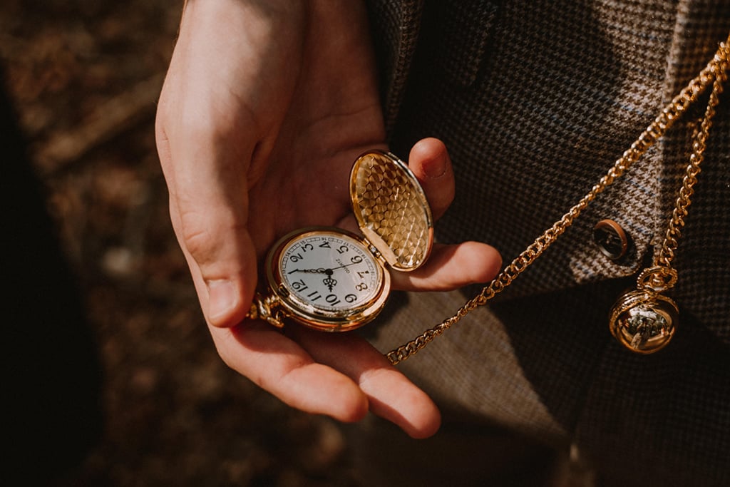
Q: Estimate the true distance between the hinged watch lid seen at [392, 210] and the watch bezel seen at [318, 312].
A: approximately 5.2 cm
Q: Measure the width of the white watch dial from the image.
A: approximately 3.8 cm
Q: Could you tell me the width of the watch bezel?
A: approximately 4.4 cm
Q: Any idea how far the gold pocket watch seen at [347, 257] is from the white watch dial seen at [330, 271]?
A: approximately 0.8 cm
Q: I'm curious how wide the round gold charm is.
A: approximately 2.2 cm
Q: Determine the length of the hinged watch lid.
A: approximately 4.6 cm
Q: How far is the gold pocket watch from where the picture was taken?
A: approximately 33.4 cm
